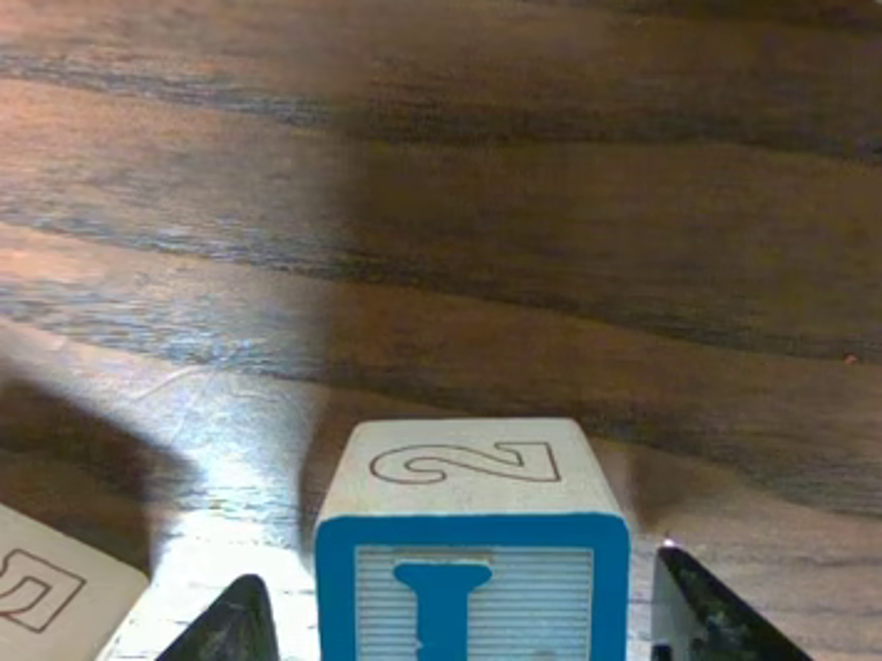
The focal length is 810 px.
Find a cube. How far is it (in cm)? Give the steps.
Location: (473, 530)
Opposite edges: (319, 602), (624, 602)
Size in pixels = 624 - 319 = 305 px
True size ≈ 3.0 cm
Distance from the camera = focal length · true size / size in pixels = 810 · 3.0 / 305 = 8.0 cm
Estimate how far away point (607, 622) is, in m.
0.078
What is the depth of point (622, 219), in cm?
10.0
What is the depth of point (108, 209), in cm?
10.0
